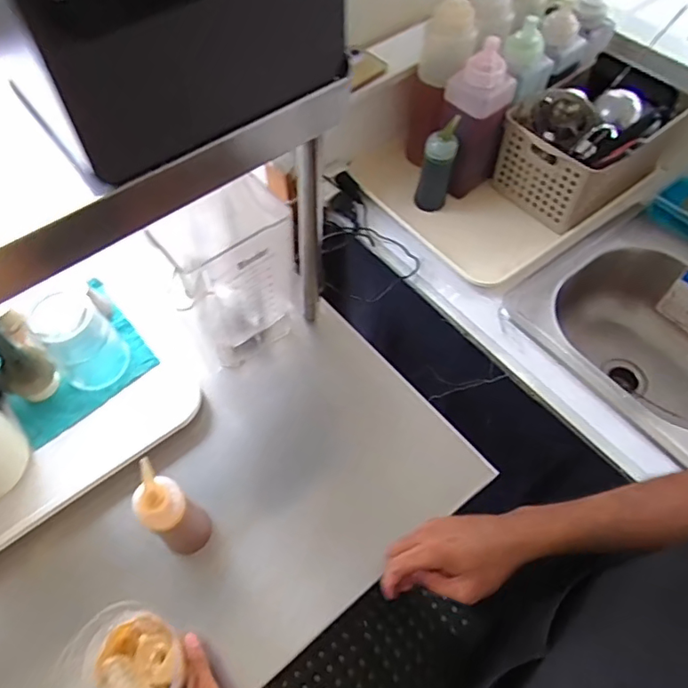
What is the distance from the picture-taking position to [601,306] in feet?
3.009

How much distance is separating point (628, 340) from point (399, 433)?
1.414ft

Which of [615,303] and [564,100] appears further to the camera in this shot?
[615,303]

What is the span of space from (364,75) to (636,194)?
47.7 cm

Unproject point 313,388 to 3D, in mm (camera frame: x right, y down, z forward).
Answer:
(-46, 65, 781)

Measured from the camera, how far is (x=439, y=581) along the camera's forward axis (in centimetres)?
50.3

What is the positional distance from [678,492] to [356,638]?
983mm

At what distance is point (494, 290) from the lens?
2.638ft

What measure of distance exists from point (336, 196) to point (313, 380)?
0.319m

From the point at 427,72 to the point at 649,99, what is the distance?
1.098 ft

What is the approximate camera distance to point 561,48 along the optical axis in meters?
0.838

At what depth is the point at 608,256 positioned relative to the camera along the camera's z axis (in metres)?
0.853

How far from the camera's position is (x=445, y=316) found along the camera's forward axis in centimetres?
79.3

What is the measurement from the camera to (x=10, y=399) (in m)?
0.639

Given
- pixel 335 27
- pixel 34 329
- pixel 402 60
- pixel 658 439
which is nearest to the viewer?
pixel 335 27

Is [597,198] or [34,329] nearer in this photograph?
[34,329]

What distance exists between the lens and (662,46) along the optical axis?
0.889m

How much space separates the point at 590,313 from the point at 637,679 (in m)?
0.690

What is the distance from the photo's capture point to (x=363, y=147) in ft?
2.957

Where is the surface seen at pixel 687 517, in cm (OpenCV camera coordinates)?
(27.7, 14.1, 44.3)

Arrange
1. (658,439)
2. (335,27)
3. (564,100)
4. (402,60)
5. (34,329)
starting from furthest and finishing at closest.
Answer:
(402,60) > (564,100) > (658,439) > (34,329) > (335,27)

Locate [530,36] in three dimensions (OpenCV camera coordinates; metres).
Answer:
(0.269, -0.447, 0.791)

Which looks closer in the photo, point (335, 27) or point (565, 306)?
point (335, 27)
